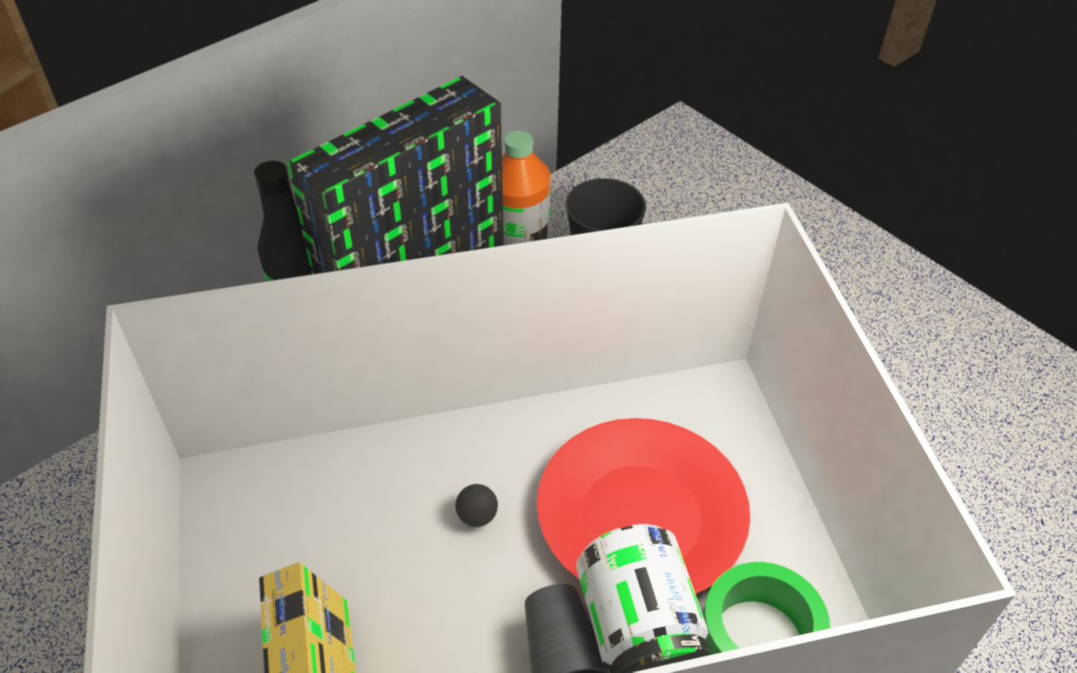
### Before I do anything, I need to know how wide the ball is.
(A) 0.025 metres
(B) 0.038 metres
(B)

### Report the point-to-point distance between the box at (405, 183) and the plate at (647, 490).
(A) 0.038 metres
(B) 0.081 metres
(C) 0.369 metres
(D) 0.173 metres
(C)

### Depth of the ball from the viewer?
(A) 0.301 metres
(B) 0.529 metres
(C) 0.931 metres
(C)

